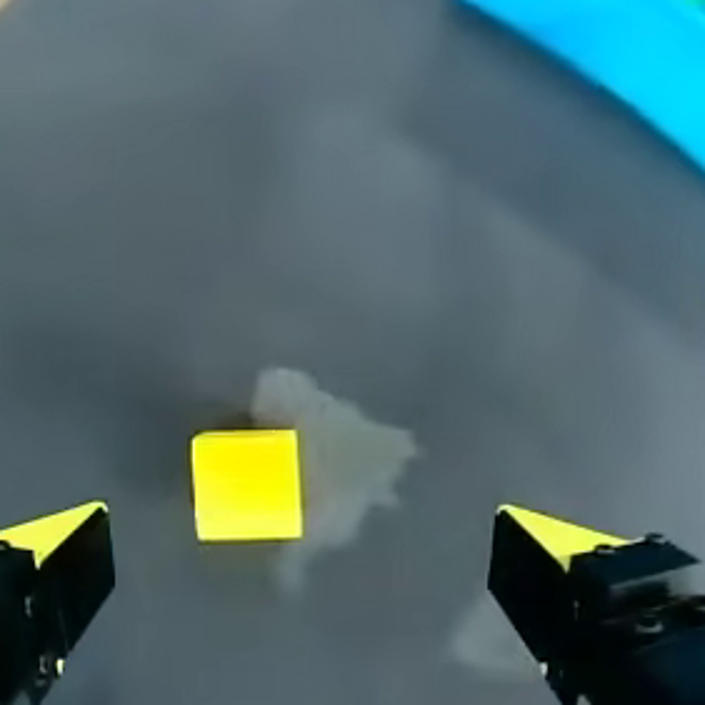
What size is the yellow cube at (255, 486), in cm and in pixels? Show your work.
Physical span ≈ 3.0 cm
Edge pixels: (193, 486), (298, 486)
Span in pixels = 298 - 193 = 105 px
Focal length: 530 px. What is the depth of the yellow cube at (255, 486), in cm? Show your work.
Distance = focal length * physical span / span in pixels = 530 * 3.0 / 105 = 15.1 cm
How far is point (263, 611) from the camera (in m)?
0.164
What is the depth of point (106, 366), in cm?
17.7
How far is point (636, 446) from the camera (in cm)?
17.5
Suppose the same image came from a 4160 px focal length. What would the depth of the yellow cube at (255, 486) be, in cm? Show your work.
Distance = focal length * physical span / span in pixels = 4160 * 3.0 / 105 = 118.9 cm
